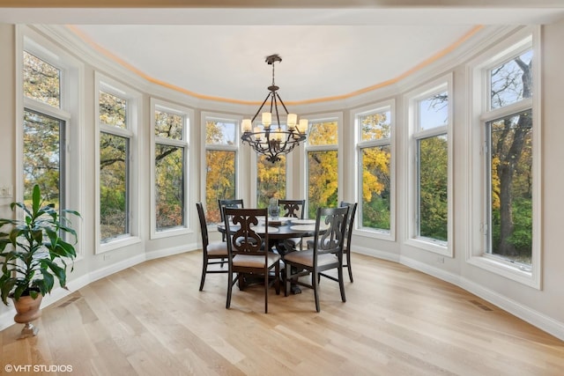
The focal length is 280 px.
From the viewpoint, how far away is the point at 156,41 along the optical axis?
309cm

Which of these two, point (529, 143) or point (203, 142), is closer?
point (529, 143)

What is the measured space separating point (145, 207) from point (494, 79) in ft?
15.8

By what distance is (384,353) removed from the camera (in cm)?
197

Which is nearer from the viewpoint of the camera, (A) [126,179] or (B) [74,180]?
(B) [74,180]

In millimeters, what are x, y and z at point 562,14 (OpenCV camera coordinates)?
(2102, -1300, 2096)

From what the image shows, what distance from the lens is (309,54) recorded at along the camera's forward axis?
11.1ft

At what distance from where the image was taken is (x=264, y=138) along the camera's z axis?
3.44 metres

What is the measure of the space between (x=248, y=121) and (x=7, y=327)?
2.89 m

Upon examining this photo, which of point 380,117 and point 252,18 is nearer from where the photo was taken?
point 252,18

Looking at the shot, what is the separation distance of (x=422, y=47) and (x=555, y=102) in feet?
4.91

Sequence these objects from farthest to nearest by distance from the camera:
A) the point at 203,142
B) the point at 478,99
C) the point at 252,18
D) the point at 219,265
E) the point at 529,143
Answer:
the point at 203,142 → the point at 219,265 → the point at 478,99 → the point at 529,143 → the point at 252,18

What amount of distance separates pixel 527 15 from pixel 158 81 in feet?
14.4

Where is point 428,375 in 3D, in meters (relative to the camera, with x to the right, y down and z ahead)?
(0.91, 1.17, 1.74)

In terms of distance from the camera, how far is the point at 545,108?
90.7 inches

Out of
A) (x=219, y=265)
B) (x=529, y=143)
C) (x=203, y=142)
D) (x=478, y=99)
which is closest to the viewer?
(x=529, y=143)

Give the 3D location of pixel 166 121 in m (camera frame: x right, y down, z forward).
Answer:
(-1.96, -1.12, 4.76)

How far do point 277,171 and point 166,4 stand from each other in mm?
3708

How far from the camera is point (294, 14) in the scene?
2100 mm

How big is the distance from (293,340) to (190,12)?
8.43ft

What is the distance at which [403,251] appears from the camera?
422cm

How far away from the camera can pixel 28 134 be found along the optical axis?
277 cm

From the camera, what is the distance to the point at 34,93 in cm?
284
